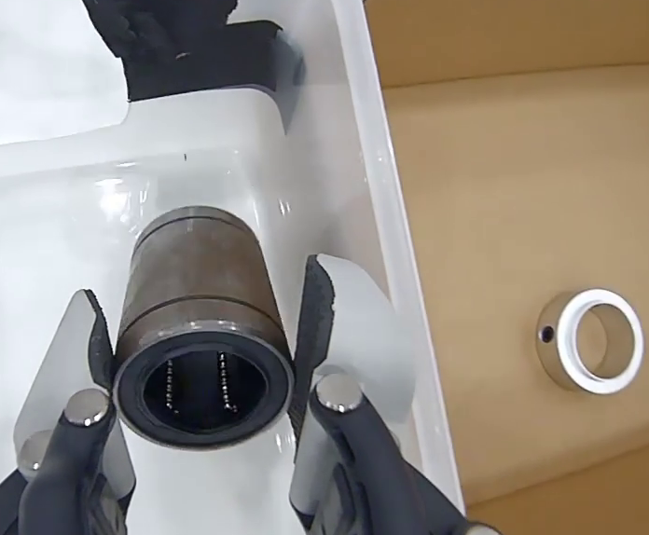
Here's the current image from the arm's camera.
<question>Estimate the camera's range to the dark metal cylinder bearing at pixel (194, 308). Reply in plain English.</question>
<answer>The camera is 10.5 centimeters from the dark metal cylinder bearing at pixel (194, 308).</answer>
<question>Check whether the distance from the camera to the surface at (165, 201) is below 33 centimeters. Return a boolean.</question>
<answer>true</answer>
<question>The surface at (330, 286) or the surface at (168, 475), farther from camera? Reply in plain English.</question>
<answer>The surface at (168, 475), by depth.</answer>
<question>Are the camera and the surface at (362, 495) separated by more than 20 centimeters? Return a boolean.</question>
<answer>false</answer>
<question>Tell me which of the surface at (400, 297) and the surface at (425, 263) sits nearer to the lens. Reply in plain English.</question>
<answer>Closer: the surface at (400, 297)</answer>
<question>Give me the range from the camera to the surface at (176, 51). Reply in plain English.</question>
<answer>It's about 12.9 centimeters away.</answer>
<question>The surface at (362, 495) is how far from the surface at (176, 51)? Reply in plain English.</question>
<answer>Best guess: 12.6 centimeters.</answer>
